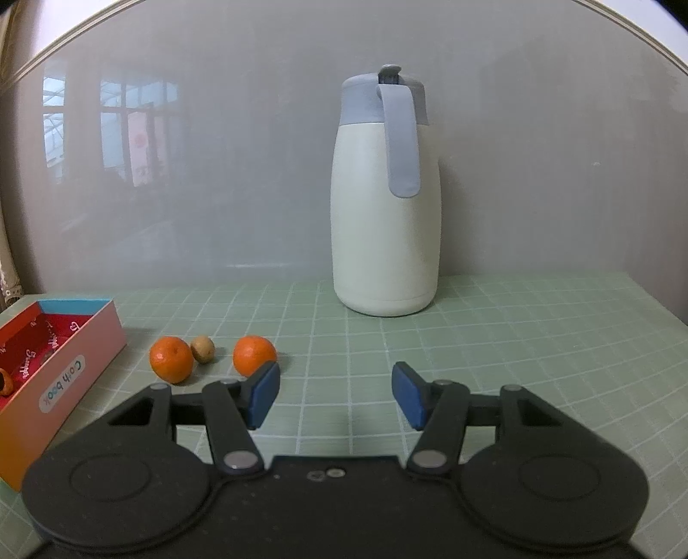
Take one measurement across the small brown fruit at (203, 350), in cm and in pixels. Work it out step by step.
Real size ~ 2.7 cm
Endpoints: (199, 335), (208, 363)
Size in pixels = sqrt((208 - 199)**2 + (363 - 335)**2) = 29 px
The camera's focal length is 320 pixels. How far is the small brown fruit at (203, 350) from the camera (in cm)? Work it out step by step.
Depth = focal length * real size / size in pixels = 320 * 2.7 / 29 = 29.8 cm
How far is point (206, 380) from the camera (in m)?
0.264
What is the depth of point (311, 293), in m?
0.415
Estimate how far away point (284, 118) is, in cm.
38.7
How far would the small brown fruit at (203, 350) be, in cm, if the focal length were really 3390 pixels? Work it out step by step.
Depth = focal length * real size / size in pixels = 3390 * 2.7 / 29 = 315.6 cm
